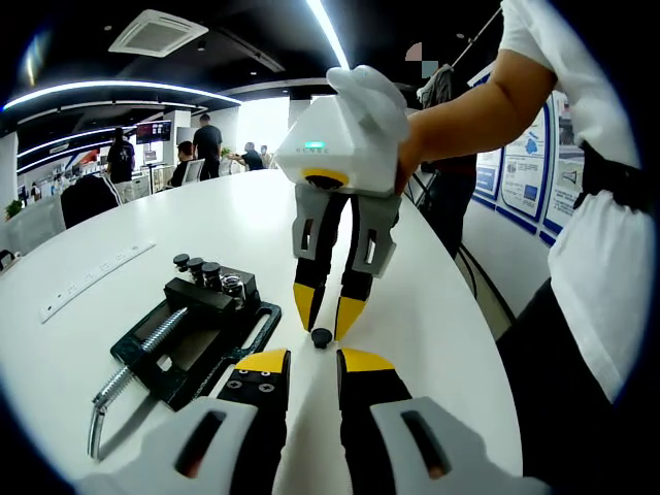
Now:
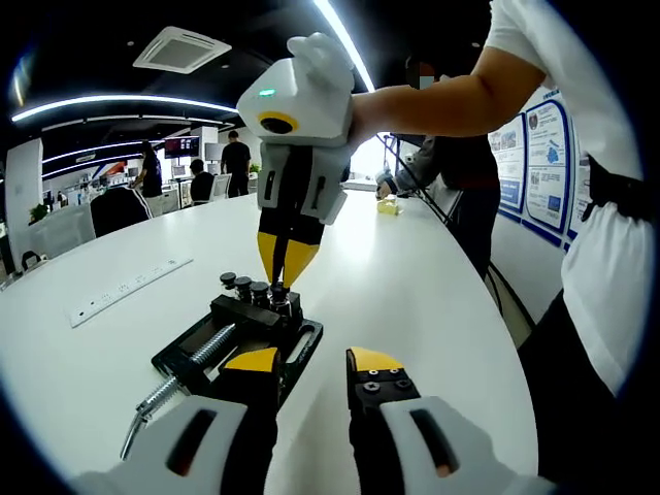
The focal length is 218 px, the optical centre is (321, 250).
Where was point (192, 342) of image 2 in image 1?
[144, 329]
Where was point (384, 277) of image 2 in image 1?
hidden
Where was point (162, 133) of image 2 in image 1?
[135, 119]
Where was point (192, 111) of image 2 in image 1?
[165, 96]
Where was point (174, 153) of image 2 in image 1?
[146, 138]
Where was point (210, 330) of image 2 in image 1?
[163, 316]
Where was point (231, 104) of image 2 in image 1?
[206, 87]
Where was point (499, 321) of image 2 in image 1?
[476, 308]
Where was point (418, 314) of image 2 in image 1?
[385, 296]
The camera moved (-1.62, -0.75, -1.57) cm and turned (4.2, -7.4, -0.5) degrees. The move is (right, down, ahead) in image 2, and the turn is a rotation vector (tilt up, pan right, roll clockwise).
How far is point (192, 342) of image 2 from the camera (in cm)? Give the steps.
Match in image 1: (144, 329)
Lens distortion: too large to triangulate
Depth by eye ≈ 16.8 cm
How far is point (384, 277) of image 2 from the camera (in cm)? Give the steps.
Match in image 1: hidden, so can't triangulate
Depth by eye ≈ 36.1 cm
